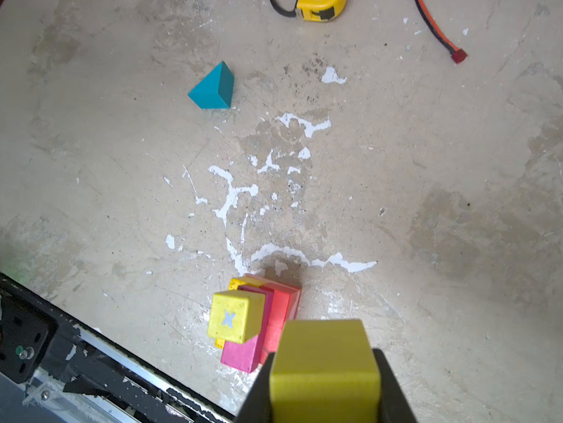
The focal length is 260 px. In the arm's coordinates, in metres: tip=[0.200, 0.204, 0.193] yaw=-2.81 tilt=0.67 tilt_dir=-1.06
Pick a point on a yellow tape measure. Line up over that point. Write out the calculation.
Yellow tape measure: at (323, 14)
Spot straight below the gripper: (316, 368)
Gap right in the picture ≈ -0.013 m (as if seen from straight overhead; perspective puts the point's pixel right of the landing spot)
Gap up in the picture ≈ 0.325 m
Picture right, in the arm's axes = (cos(yaw), sin(yaw)) = (cos(-2.81), sin(-2.81)) = (-0.946, -0.326)
Picture up, in the arm's axes = (-sin(yaw), cos(yaw)) = (0.326, -0.946)
Move = gap right × picture right + gap up × picture up = -0.013 × (-0.946, -0.326) + 0.325 × (0.326, -0.946) = (0.118, -0.303) m
New position = tip + move = (0.200, 0.204) + (0.118, -0.303) = (0.318, -0.099) m
Length of the move = √(0.118² + (-0.303)²) = 0.325 m
Already lined up (within 0.02 m)? 0.325 ≥ 0.02, so no
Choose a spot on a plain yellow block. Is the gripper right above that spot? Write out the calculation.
Plain yellow block: at (237, 281)
Spot straight below the gripper: (316, 368)
Gap right in the picture ≈ -0.091 m
Gap up in the picture ≈ 0.028 m
Picture right, in the arm's axes = (cos(yaw), sin(yaw)) = (cos(-2.81), sin(-2.81)) = (-0.946, -0.326)
Picture up, in the arm's axes = (-sin(yaw), cos(yaw)) = (0.326, -0.946)
Move = gap right × picture right + gap up × picture up = -0.091 × (-0.946, -0.326) + 0.028 × (0.326, -0.946) = (0.095, 0.003) m
New position = tip + move = (0.200, 0.204) + (0.095, 0.003) = (0.295, 0.207) m
Length of the move = √(0.095² + 0.003²) = 0.095 m
Lined up (within 0.02 m)? 0.095 ≥ 0.02, so no
